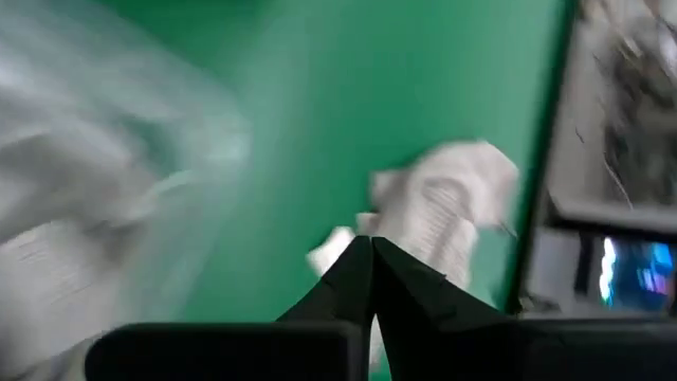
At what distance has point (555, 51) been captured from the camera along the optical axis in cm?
53.7

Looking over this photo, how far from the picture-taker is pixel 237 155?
291 mm

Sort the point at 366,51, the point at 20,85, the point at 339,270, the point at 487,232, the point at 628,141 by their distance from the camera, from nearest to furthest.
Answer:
1. the point at 339,270
2. the point at 20,85
3. the point at 366,51
4. the point at 487,232
5. the point at 628,141

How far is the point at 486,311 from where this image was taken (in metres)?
0.062

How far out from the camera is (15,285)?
0.728ft

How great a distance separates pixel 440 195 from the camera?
370 millimetres

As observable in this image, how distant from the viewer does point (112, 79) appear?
9.42 inches

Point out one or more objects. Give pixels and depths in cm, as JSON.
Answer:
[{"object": "loose towel", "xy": [444, 206], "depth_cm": 37.5}]

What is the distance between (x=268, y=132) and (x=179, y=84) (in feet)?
0.257

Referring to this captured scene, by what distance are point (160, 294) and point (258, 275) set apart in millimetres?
80

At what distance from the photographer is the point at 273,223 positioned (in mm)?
314

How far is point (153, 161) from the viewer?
0.845 ft

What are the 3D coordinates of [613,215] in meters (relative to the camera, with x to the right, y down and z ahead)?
(1.330, 0.113, 1.680)

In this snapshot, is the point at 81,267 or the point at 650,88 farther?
the point at 650,88

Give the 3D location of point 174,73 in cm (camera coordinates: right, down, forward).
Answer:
(-12.9, -9.0, 26.0)

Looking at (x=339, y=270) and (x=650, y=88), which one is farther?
(x=650, y=88)

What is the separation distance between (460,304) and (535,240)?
524 millimetres

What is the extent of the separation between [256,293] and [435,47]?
333 millimetres
